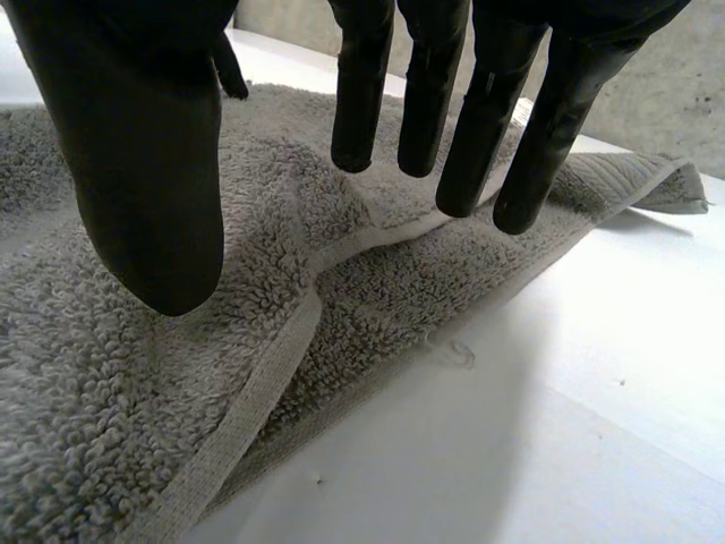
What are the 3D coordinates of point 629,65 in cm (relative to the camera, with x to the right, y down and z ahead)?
(33.4, -25.0, 54.5)

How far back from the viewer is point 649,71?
53.6 cm

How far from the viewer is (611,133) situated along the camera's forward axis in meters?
0.580

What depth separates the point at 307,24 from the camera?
78.5 cm

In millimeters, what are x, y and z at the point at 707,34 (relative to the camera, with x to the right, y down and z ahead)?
(391, -262, 496)

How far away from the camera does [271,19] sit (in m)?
0.826

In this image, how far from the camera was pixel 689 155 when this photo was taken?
541 mm

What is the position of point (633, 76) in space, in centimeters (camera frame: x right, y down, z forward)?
(34.0, -23.7, 54.6)

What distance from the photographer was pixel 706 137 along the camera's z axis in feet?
1.729

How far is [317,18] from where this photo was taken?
77.0 cm

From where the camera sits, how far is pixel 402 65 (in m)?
0.709

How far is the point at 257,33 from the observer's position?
2.796 ft
